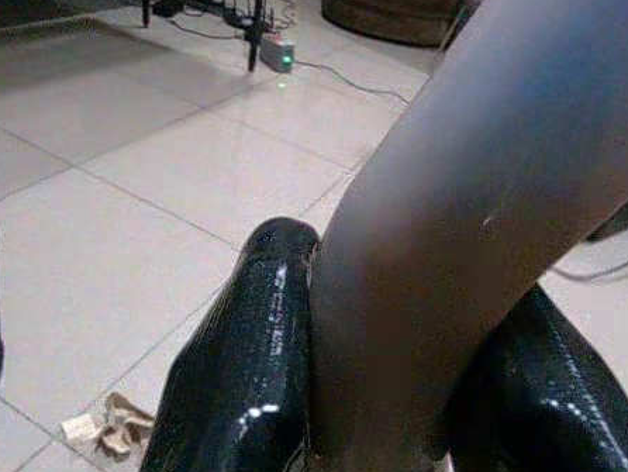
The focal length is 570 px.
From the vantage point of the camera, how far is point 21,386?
847 millimetres

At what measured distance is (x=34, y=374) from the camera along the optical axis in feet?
2.842

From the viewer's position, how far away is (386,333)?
0.063 meters

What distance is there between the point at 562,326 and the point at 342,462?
33 millimetres

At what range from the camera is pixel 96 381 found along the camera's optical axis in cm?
87.6

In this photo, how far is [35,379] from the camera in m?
0.861

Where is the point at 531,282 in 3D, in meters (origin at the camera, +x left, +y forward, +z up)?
(-0.023, 0.061, -0.005)

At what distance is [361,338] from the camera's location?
6.4 centimetres

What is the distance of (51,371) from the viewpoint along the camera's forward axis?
0.875 meters

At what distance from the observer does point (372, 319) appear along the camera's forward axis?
2.47 inches

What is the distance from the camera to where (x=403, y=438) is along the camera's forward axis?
0.072 meters

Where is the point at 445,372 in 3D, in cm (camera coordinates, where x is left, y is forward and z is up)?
(-1.5, 6.5, -1.5)

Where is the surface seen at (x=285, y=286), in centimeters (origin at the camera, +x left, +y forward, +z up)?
(0.3, 6.6, -0.6)

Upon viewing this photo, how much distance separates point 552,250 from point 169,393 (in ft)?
0.138
